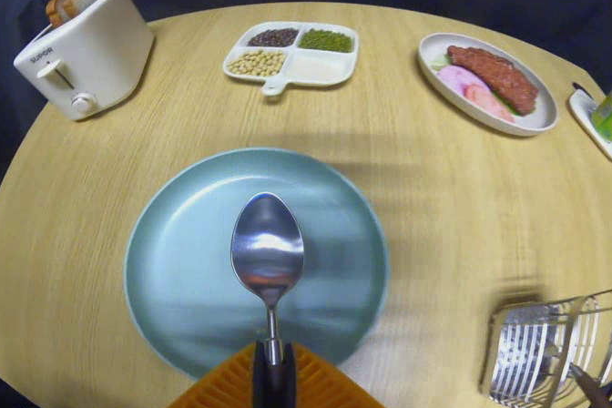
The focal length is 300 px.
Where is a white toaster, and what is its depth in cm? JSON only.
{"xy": [83, 60], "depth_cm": 24.5}
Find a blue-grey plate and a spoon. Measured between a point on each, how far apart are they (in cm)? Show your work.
Blue-grey plate: pixel (197, 315), depth ≈ 23.2 cm
Spoon: pixel (265, 238), depth ≈ 16.3 cm
Offset across the image ≈ 9.8 cm
Depth offset = 23.2 - 16.3 = 6.9 cm
Distance = √(offset across the image² + depth offset²) = √(9.8² + 6.9²) = 12.0 cm
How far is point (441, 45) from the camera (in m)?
0.307
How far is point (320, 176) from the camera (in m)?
0.244
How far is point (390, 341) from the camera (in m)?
0.210
